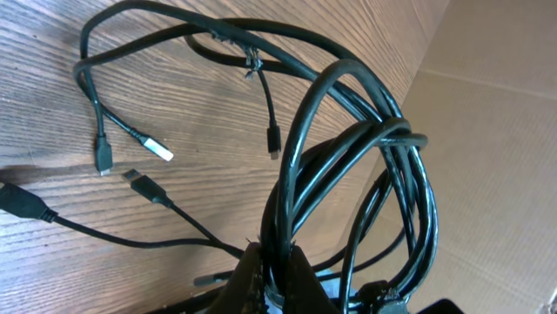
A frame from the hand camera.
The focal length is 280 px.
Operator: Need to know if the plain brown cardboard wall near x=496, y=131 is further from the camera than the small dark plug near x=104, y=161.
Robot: Yes
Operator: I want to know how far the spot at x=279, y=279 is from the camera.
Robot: Around 9cm
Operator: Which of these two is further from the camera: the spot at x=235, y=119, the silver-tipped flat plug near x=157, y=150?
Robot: The spot at x=235, y=119
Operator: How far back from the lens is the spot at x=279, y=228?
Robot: Around 9cm
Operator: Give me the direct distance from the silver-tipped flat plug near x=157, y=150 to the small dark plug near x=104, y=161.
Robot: Around 4cm
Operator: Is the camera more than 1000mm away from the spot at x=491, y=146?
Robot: No
